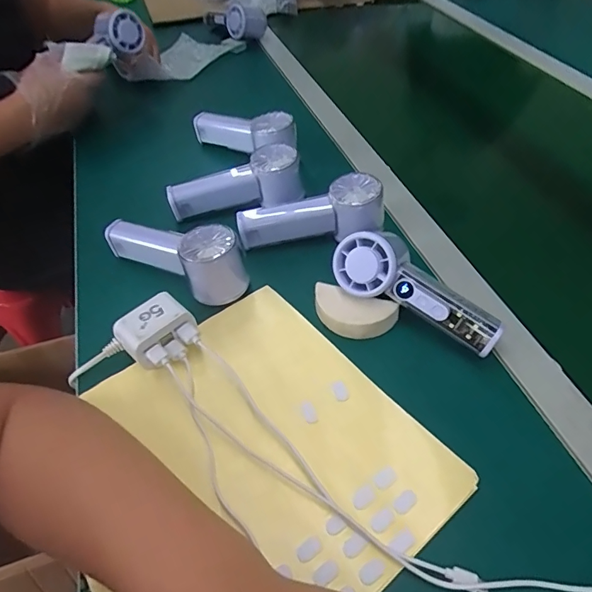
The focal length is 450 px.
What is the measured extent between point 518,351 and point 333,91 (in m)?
1.20

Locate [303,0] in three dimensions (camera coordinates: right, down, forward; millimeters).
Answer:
(16, -638, 973)

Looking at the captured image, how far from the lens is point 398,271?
0.39m

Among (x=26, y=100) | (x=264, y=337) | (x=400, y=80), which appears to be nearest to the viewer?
(x=264, y=337)

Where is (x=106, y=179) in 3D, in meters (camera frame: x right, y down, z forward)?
(-0.333, -0.205, 0.789)

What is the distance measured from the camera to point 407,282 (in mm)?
387

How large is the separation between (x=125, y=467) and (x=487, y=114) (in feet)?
5.62

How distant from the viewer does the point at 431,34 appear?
1.38 meters

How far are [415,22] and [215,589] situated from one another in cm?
151.1

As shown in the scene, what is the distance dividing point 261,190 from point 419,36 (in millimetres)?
1170

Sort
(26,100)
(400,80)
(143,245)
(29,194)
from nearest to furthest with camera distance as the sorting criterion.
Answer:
(143,245) → (26,100) → (29,194) → (400,80)

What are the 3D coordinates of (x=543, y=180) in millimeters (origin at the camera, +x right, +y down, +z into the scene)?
(503, -235, 913)

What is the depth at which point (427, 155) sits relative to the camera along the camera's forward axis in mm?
1745

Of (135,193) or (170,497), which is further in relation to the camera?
(135,193)

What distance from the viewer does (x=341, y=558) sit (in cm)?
29.1

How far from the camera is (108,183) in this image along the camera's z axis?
2.633 ft

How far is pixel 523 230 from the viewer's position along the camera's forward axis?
3.072 feet

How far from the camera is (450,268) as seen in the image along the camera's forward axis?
1.524 ft

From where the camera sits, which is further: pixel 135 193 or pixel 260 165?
pixel 135 193

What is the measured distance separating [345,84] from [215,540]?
1.40 metres

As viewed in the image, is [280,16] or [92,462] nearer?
[92,462]

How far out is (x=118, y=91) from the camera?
69.5cm

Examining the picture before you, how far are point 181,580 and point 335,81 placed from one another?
136.7cm
